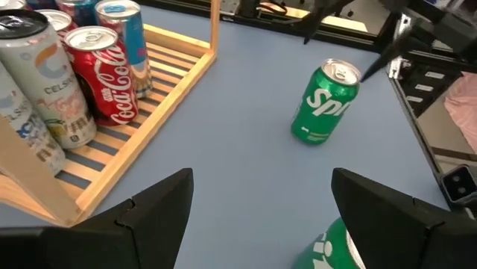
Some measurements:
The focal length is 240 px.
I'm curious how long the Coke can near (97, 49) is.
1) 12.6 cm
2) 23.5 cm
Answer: 1) 12.6 cm
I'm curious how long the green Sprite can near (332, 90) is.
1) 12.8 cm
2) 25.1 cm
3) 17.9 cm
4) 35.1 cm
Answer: 1) 12.8 cm
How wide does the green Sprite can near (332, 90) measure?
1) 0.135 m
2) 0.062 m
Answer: 2) 0.062 m
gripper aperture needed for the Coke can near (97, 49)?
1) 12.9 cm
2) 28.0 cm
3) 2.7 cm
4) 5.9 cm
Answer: 4) 5.9 cm
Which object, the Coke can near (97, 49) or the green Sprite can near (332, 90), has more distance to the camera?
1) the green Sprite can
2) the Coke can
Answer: 1) the green Sprite can
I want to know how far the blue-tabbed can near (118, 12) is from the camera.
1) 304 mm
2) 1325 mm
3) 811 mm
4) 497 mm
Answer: 1) 304 mm
